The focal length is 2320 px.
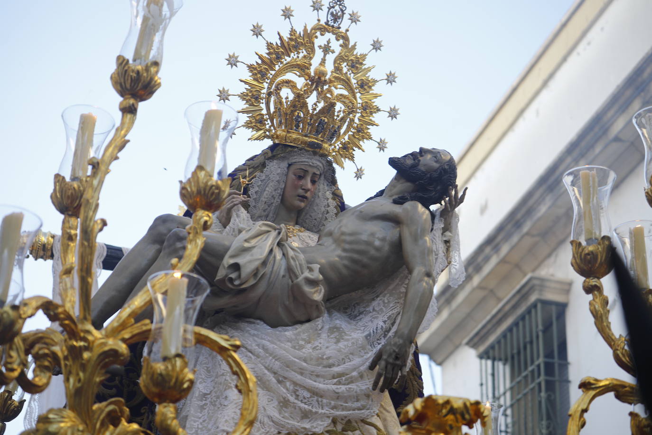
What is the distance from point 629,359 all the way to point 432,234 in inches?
82.2

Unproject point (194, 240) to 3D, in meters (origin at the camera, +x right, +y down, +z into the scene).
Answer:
(-0.42, 0.07, 7.35)

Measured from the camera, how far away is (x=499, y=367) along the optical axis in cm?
1928

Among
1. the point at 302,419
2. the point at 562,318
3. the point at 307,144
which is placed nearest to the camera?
the point at 302,419

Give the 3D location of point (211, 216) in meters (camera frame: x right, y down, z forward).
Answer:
(-0.37, 0.00, 7.41)

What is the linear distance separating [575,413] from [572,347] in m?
9.78

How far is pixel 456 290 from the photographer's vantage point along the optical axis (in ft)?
68.9

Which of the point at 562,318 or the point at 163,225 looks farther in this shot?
the point at 562,318

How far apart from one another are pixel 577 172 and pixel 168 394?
2.39m

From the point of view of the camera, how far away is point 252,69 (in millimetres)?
10611

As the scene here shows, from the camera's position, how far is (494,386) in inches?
751

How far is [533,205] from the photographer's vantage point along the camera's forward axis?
1877 cm

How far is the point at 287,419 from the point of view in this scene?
8.47 m

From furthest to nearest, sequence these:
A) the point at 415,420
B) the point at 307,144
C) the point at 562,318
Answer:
the point at 562,318 → the point at 307,144 → the point at 415,420

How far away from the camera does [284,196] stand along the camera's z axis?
10.4m

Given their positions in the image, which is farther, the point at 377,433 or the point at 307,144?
the point at 307,144

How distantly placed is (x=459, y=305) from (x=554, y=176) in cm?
293

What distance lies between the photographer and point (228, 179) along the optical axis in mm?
7561

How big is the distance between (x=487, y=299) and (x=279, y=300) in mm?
11645

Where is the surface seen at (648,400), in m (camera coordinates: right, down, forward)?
(0.59, 0.33, 4.24)

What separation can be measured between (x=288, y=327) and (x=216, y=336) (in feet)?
6.59

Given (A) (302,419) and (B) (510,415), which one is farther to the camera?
(B) (510,415)

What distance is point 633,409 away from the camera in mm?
8730
